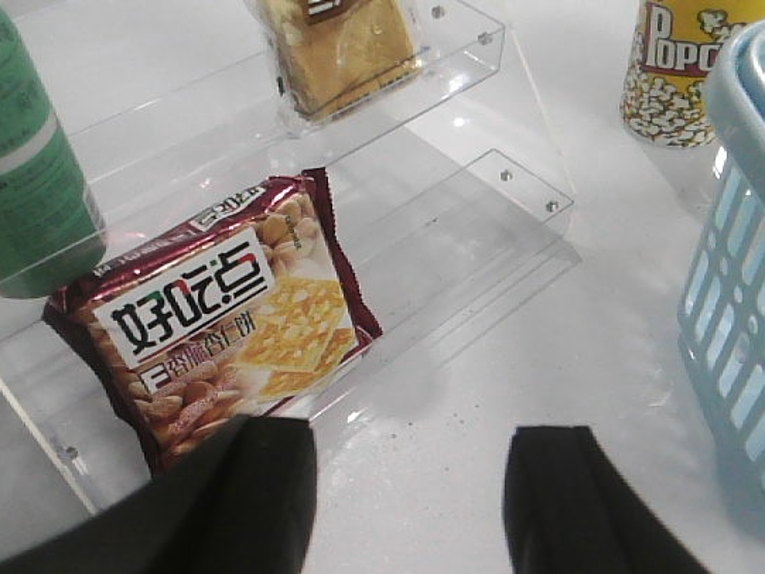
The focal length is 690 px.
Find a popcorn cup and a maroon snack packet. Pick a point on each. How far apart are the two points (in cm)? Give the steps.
Popcorn cup: at (679, 34), depth ≈ 48.9 cm
Maroon snack packet: at (236, 314), depth ≈ 34.0 cm
Gap in the image plane ≈ 33.4 cm
Depth gap = 48.9 - 34.0 = 14.9 cm
Distance = sqrt(gap in the image plane^2 + depth gap^2) = sqrt(33.4^2 + 14.9^2) = 36.6 cm
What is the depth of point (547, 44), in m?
0.66
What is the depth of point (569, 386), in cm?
42.1
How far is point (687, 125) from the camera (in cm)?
54.2
